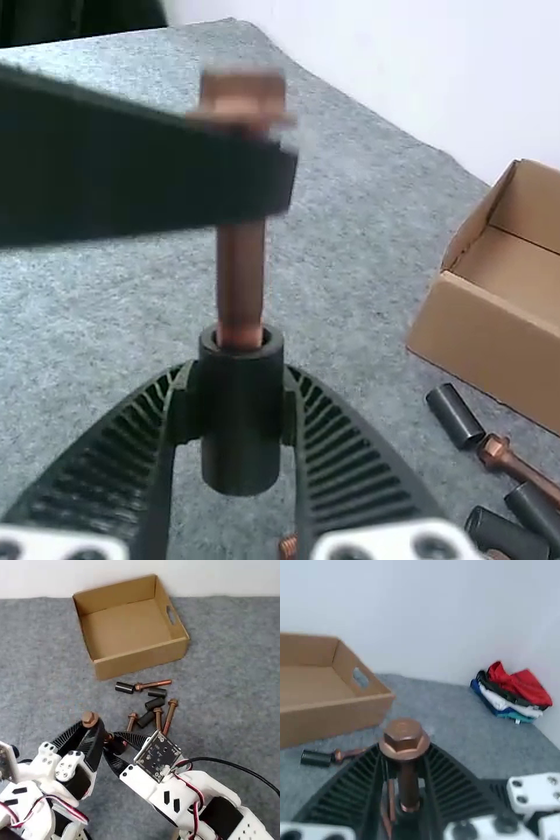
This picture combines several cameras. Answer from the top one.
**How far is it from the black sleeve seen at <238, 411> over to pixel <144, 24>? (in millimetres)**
Straight line: 784 millimetres.

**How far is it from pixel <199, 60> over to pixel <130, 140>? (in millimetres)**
Straight line: 597 millimetres.

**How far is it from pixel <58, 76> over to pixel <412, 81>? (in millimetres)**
Straight line: 363 millimetres.

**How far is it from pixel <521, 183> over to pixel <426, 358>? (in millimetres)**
Straight line: 186 millimetres.

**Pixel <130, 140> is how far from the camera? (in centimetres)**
7.3 centimetres from the camera.

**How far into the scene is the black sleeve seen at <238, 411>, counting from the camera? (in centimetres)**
Estimated at 11.9 centimetres.

